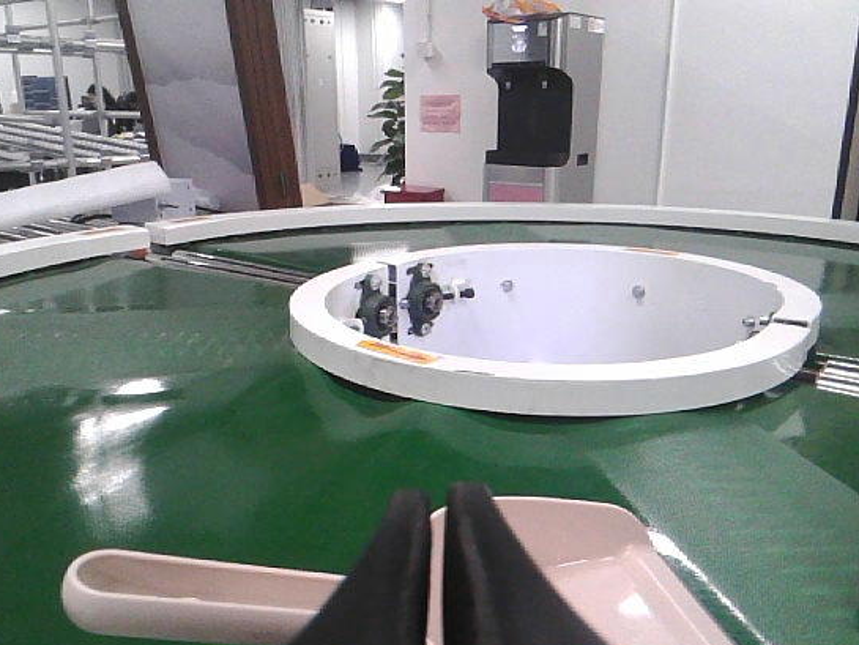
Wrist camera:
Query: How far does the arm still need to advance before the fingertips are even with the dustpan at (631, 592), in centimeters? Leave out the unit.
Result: 22.7
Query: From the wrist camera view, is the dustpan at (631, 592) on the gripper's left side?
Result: no
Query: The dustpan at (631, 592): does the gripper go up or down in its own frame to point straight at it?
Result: down
